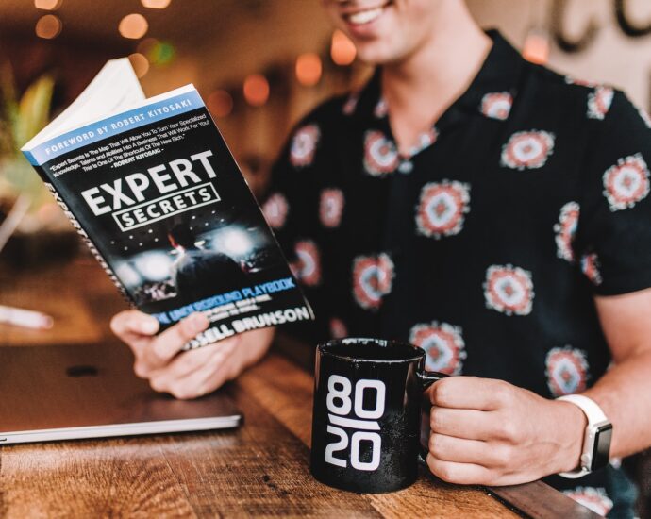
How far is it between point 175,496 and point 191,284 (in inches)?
10.2

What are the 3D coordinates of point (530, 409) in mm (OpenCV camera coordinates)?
(199, 145, 613)

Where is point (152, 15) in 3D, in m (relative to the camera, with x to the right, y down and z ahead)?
(-1.59, -2.24, 5.79)

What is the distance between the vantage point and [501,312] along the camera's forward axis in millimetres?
1003

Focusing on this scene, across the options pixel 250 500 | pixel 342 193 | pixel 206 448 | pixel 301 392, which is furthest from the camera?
pixel 342 193

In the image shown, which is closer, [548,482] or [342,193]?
[548,482]

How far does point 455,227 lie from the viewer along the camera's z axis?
1.04 meters

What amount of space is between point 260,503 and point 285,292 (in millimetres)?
256

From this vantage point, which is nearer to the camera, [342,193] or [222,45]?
[342,193]

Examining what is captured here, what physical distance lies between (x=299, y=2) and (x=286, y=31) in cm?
42

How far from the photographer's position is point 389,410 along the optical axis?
54 centimetres

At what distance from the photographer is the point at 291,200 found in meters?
1.33

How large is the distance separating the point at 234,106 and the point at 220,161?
688cm

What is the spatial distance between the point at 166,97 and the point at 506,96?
655 mm

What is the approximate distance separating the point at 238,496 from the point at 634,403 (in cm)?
48

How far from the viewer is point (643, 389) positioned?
29.5 inches

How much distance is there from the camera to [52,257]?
201 cm

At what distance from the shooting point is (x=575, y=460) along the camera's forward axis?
67 centimetres

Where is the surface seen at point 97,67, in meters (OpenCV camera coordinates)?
(-2.64, -2.23, 7.32)

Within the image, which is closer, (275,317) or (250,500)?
(250,500)

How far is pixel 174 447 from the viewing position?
2.17ft

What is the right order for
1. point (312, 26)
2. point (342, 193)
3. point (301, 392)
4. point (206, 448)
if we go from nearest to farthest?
1. point (206, 448)
2. point (301, 392)
3. point (342, 193)
4. point (312, 26)

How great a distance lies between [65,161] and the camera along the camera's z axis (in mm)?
639
